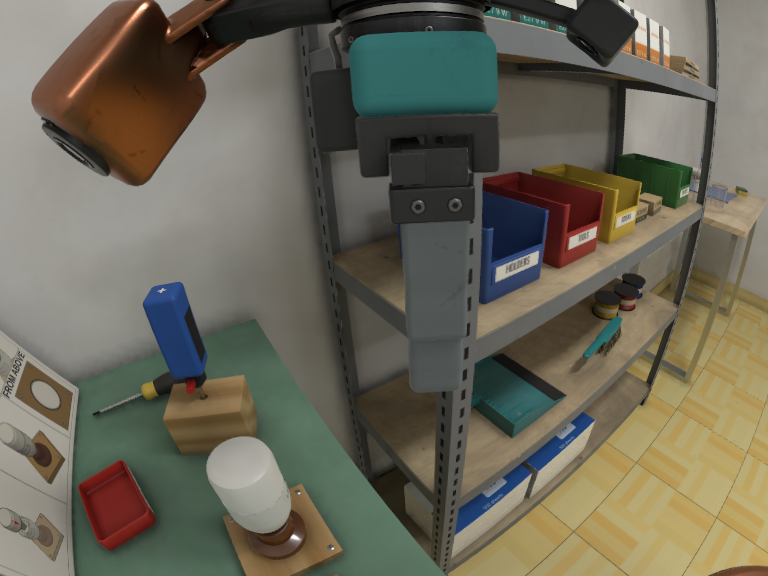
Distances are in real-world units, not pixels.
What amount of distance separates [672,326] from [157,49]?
5.433ft

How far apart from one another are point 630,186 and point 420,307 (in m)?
0.919

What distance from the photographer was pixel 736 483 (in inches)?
38.24

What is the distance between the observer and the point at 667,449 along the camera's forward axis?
1213 millimetres

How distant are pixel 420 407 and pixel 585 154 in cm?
100.2

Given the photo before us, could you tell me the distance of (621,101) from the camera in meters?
1.180

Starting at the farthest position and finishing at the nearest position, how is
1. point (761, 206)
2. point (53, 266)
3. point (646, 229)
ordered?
point (761, 206), point (646, 229), point (53, 266)

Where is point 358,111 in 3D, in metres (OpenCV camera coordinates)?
(-0.008, -0.057, 0.120)

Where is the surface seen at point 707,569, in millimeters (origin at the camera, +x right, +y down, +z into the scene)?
(1035, 901, 741)

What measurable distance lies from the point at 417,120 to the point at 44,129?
15.3 centimetres

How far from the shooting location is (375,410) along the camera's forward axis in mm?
955

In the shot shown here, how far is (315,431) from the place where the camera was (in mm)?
496

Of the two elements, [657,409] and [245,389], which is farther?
[657,409]

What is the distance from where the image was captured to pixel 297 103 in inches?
26.22

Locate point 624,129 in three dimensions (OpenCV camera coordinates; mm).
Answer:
(963, -635, 1308)

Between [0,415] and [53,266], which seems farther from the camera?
[53,266]

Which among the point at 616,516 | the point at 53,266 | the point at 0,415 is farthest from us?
the point at 616,516

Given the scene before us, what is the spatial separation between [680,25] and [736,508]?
2.275 metres

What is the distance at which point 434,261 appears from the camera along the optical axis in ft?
0.410

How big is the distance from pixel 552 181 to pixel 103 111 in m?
0.838

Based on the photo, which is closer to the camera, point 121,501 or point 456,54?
point 456,54

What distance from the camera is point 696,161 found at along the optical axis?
6.538 ft

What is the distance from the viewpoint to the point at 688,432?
1.255 m
